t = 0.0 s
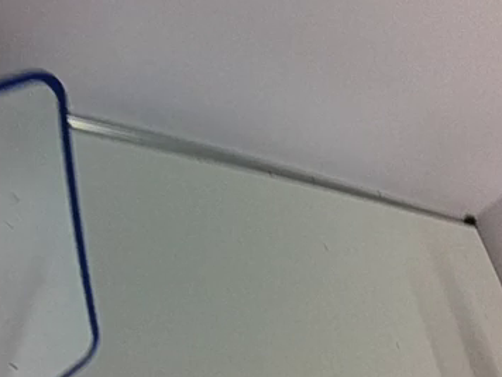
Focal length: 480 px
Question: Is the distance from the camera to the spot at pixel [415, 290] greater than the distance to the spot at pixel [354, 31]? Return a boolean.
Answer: true

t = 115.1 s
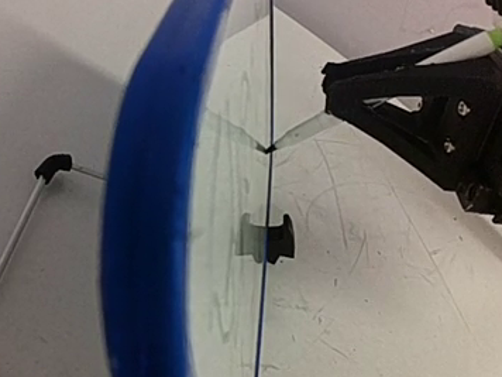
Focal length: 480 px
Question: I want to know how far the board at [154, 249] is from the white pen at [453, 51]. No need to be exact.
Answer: 0.21 metres

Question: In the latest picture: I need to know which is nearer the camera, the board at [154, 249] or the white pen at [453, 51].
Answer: the board

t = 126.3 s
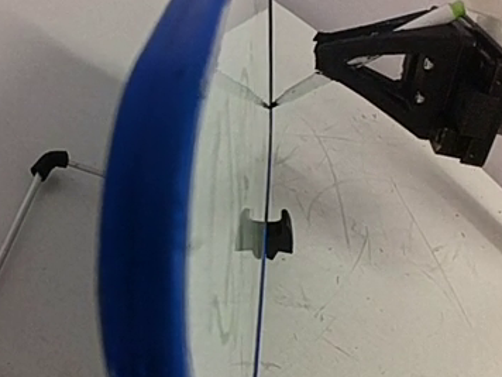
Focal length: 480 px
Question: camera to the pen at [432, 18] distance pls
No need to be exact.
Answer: 0.25 metres

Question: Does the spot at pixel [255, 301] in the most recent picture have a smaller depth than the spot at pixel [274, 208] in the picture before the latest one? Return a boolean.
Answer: true

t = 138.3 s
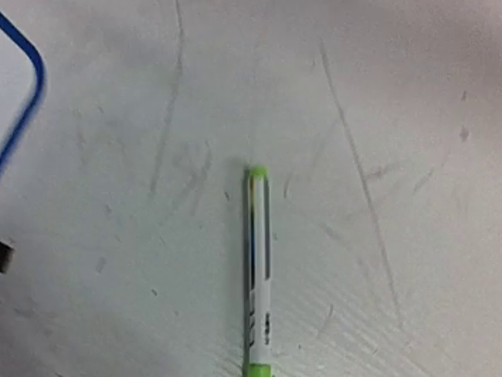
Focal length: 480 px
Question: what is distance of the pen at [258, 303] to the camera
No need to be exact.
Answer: 0.23 metres

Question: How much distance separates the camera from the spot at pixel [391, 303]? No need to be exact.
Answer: 0.25 metres

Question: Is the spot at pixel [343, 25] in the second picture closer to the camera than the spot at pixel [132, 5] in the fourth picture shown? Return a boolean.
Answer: false

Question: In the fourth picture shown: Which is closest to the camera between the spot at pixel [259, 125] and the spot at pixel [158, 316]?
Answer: the spot at pixel [158, 316]

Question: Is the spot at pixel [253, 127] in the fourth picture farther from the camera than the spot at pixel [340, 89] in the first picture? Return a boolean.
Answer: false

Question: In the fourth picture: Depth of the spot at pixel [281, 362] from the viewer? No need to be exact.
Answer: 0.22 metres

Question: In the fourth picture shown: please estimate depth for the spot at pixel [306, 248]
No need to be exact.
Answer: 0.25 metres

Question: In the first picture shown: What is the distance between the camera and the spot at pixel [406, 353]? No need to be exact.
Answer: 0.56 metres

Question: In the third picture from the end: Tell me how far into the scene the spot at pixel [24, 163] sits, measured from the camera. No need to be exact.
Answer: 0.28 metres

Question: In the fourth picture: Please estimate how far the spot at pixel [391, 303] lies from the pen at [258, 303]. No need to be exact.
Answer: 0.07 metres

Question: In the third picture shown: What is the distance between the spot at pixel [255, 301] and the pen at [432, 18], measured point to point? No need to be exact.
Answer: 0.20 metres

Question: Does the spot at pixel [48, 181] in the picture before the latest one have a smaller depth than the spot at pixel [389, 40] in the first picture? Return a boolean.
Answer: true

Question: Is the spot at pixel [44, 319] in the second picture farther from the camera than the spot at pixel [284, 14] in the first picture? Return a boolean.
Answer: false

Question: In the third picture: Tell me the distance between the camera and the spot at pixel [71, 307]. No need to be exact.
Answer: 0.23 metres

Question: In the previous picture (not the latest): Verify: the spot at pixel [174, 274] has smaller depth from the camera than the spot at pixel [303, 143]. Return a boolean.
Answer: true

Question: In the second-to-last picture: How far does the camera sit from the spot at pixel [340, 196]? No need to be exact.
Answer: 0.42 metres

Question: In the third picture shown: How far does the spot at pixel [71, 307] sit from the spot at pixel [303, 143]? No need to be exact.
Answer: 0.28 metres

